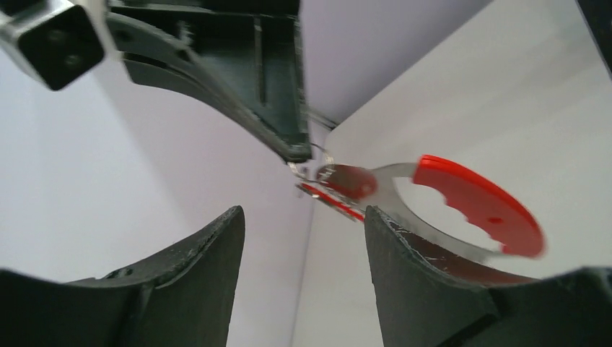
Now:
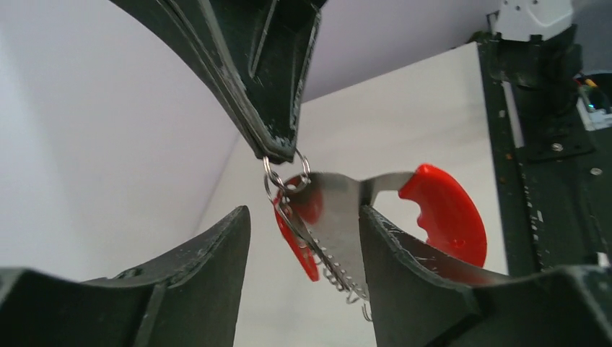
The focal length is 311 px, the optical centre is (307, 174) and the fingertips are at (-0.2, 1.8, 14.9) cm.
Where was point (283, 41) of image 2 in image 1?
[279, 58]
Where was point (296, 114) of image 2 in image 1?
[305, 119]
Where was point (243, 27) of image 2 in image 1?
[244, 64]
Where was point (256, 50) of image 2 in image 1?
[257, 82]
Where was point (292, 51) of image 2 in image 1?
[289, 63]
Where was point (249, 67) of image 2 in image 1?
[257, 99]
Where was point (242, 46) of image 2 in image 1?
[249, 81]
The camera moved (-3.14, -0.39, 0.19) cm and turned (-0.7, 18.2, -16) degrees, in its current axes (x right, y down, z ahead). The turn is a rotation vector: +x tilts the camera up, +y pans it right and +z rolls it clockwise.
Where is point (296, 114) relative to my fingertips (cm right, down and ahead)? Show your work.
Match in image 1: (305, 119)
Lens distortion: small
Without the rotation = (305, 119) rotated by (0.7, -18.2, 16) degrees = (221, 100)
Shift in x = 221 - 296 = -75 px
Pixels from centre = 221 - 307 = -86 px
Depth = (focal length × move right - pixels from centre × move ahead) / shift = (311 × (-3.14) - (-86) × 0.19) / (-75) = (-976.54 - (-16.34)) / (-75) = -960.2 / (-75) = 12.8 cm
Right of the camera = (x - centre x) × depth / focal length = (296 - 307) × 12.8 / 311 = -0.5 cm
Down from the camera = (y - centre y) × depth / focal length = (114 - 174) × 12.8 / 311 = -2.5 cm
From the fingertips = (right, down, depth) - fingertips = (-0.5, -2.5, 12.8) - (-0.2, 1.8, 14.9) = (-0.3, -4.3, -2.1) cm
If I closed now, would that point be between the fingertips? no
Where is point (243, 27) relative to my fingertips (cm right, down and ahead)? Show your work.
Match in image 1: (244, 64)
Lens distortion: small
Without the rotation = (244, 64) rotated by (0.7, -18.2, 16) degrees = (170, 18)
Shift in x = 170 - 243 = -73 px
Pixels from centre = 170 - 307 = -137 px
Depth = (focal length × move right - pixels from centre × move ahead) / shift = (311 × (-3.14) - (-137) × 0.19) / (-73) = (-976.54 - (-26.03)) / (-73) = -950.51 / (-73) = 13.0 cm
Right of the camera = (x - centre x) × depth / focal length = (243 - 307) × 13.0 / 311 = -2.7 cm
Down from the camera = (y - centre y) × depth / focal length = (27 - 174) × 13.0 / 311 = -6.1 cm
From the fingertips = (right, down, depth) - fingertips = (-2.7, -6.1, 13.0) - (-0.2, 1.8, 14.9) = (-2.5, -7.9, -1.9) cm
If I closed now, would that point be between the fingertips? no
